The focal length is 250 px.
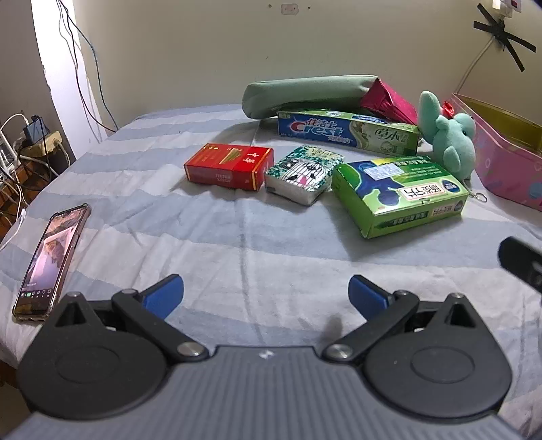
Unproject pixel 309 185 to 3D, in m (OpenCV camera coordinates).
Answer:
(0.040, -0.028, 0.224)

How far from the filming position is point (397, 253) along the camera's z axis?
17.8cm

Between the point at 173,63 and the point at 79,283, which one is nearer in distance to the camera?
the point at 79,283

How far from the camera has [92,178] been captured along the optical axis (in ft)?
1.084

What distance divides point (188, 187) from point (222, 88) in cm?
34.8

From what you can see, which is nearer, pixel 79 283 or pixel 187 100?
pixel 79 283

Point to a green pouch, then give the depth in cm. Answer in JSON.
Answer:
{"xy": [307, 95], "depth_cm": 32.0}

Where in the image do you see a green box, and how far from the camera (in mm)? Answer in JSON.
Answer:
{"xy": [400, 196], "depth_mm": 188}

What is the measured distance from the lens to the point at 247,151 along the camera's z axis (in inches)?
10.68

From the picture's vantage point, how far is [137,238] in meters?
0.219

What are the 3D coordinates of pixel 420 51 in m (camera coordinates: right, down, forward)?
(0.318, -0.339, 0.356)

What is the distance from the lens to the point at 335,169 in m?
0.230

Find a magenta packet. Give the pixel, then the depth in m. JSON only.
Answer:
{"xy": [390, 102], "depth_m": 0.281}

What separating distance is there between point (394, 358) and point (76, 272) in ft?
0.846

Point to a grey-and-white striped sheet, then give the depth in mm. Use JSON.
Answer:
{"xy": [237, 244], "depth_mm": 204}

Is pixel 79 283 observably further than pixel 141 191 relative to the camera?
No

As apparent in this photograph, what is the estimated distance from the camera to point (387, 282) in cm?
16.1

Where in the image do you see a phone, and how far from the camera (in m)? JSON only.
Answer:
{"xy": [53, 261], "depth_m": 0.195}

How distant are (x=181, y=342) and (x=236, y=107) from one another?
1.685ft

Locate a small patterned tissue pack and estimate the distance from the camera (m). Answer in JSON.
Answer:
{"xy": [303, 174], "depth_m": 0.234}

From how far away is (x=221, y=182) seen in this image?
26.0cm

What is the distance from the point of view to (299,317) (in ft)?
0.499

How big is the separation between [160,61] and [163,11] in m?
0.131
